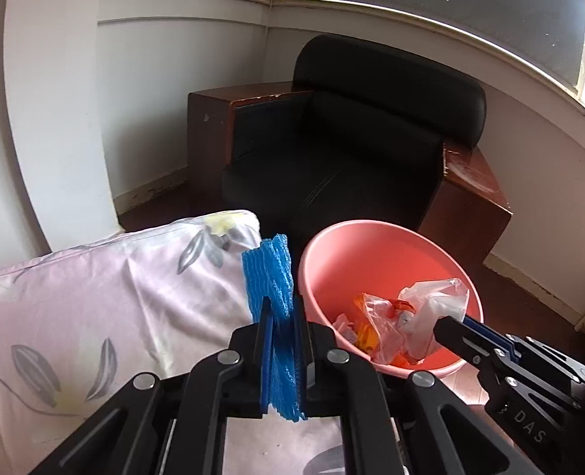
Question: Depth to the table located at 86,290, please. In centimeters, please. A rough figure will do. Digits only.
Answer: 23

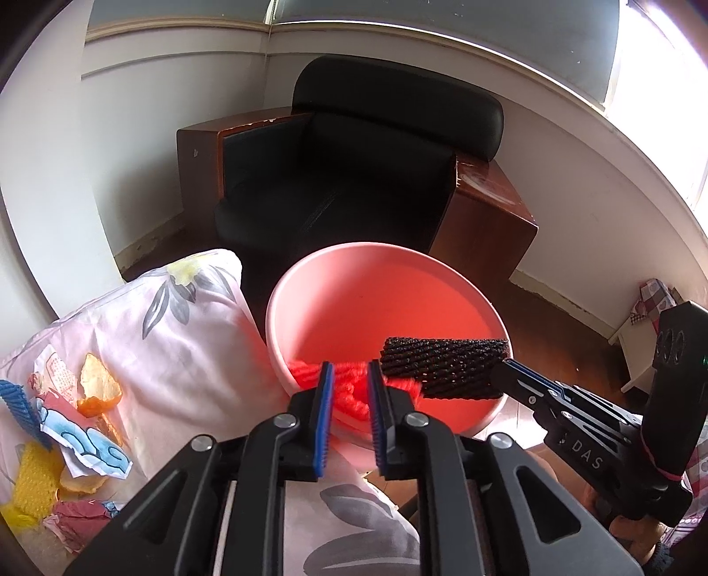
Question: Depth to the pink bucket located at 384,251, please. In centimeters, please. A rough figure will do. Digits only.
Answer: 30

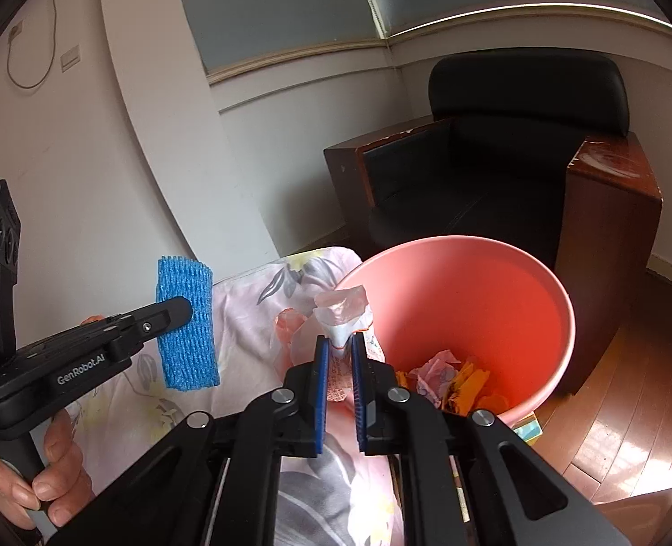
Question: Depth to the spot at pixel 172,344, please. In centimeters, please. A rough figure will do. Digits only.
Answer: 15

